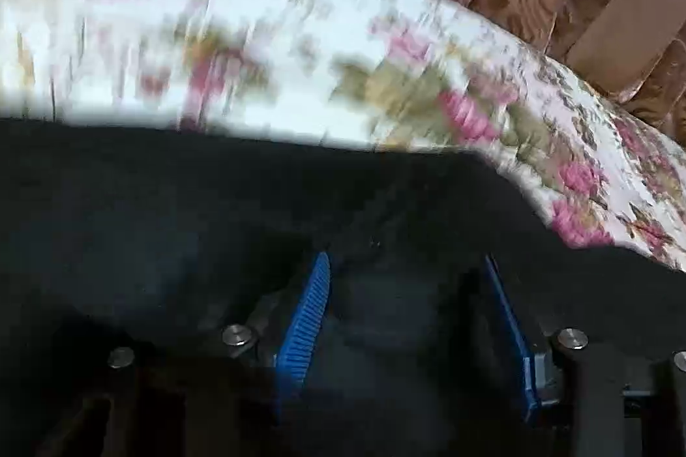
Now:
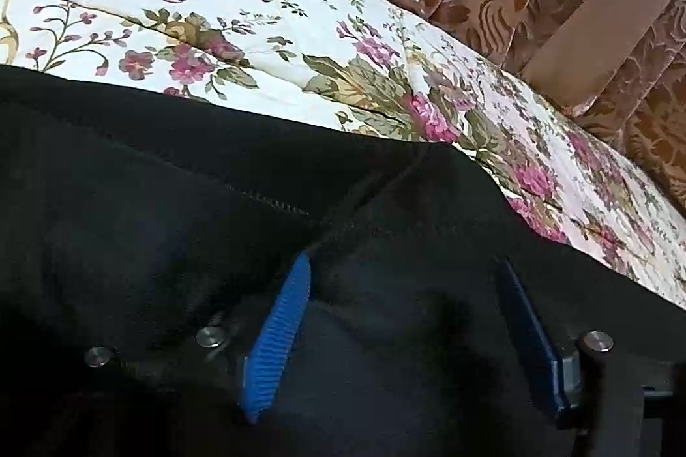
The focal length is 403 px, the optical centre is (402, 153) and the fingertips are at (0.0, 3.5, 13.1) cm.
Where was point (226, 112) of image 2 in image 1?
[235, 142]
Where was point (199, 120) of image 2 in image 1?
[212, 149]
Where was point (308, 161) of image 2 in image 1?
[323, 180]
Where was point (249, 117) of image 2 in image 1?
[258, 145]
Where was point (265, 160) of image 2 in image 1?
[281, 181]
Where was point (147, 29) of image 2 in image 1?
[166, 43]
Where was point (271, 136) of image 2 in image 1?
[284, 161]
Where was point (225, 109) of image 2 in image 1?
[233, 139]
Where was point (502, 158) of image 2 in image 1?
[545, 154]
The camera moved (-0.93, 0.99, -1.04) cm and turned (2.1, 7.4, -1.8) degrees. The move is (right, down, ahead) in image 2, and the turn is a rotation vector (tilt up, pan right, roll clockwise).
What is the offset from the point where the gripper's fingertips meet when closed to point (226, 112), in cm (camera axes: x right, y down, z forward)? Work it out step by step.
Same point in image 1: (235, 142)
Lens distortion: too large to triangulate
Depth by eye ≈ 14.7 cm
Right of the camera ≈ -6.9 cm
Down from the camera ≈ -1.6 cm
From the fingertips = (right, down, depth) - fingertips = (-6.9, -1.6, 14.7) - (0.0, 3.5, 13.1) = (-6.9, -5.1, 1.6) cm
If I closed now, would that point be between the fingertips? no
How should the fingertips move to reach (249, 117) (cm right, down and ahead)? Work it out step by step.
Same point in image 1: (258, 145)
Lens distortion: too large to triangulate
Depth by eye ≈ 15.1 cm
Right of the camera ≈ -6.1 cm
Down from the camera ≈ -1.5 cm
From the fingertips = (right, down, depth) - fingertips = (-6.1, -1.5, 15.1) - (0.0, 3.5, 13.1) = (-6.1, -5.0, 2.0) cm
If I closed now, would that point be between the fingertips? no
